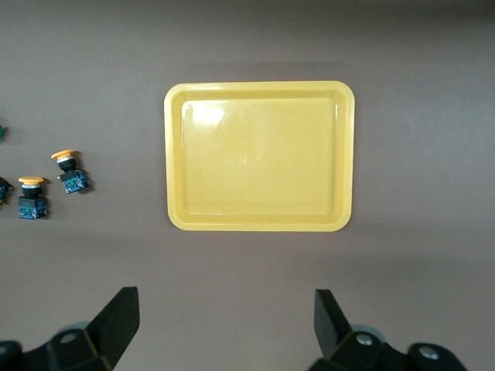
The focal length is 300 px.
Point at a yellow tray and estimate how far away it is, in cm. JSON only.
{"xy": [258, 151], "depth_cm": 55.8}
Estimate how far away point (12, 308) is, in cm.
62.6
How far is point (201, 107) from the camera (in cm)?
55.4
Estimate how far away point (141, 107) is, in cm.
56.3
